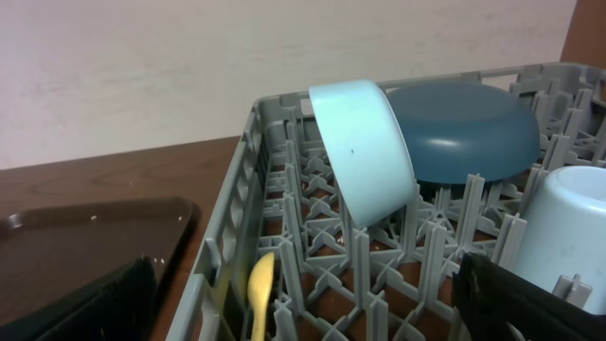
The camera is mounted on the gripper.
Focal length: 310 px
Operator: How far forward until the jaws are level with the pale yellow spoon at (x=261, y=275)? In centimetres, please. Digits only.
Robot: 12.5
Operator: How far apart sideways are the gripper tips and the pale yellow spoon at (x=261, y=275), and in what direction? In centimetres, please.
Robot: left 3.3
